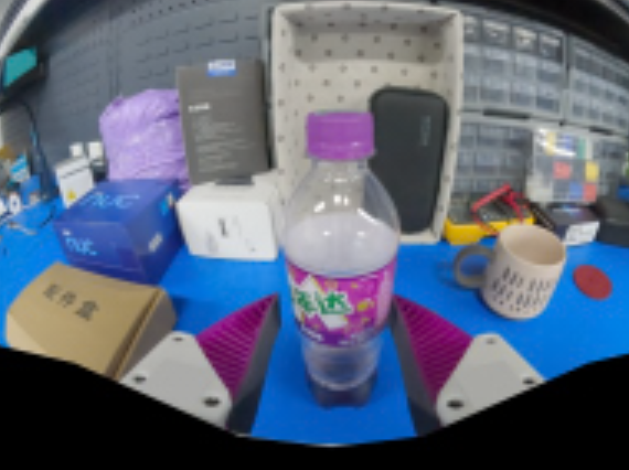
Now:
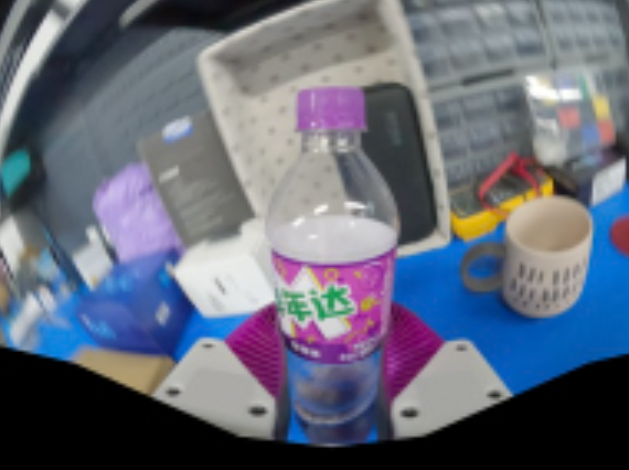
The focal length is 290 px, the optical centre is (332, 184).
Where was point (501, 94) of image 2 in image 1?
[512, 132]
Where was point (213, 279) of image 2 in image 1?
[217, 219]
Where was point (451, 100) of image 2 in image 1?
[471, 124]
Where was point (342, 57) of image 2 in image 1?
[394, 56]
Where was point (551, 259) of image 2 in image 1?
[532, 269]
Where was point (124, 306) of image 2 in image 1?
[121, 227]
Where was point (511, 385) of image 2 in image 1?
hidden
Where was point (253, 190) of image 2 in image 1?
[282, 145]
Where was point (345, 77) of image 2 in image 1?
[392, 74]
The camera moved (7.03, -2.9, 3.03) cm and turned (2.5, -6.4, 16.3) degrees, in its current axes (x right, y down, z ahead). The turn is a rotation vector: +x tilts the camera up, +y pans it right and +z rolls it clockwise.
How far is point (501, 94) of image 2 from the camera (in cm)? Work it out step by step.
In image 1: (512, 132)
Lens distortion: too large to triangulate
Depth ≈ 37.9 cm
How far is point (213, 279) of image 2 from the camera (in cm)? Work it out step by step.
In image 1: (217, 219)
Lens distortion: too large to triangulate
Depth ≈ 36.3 cm
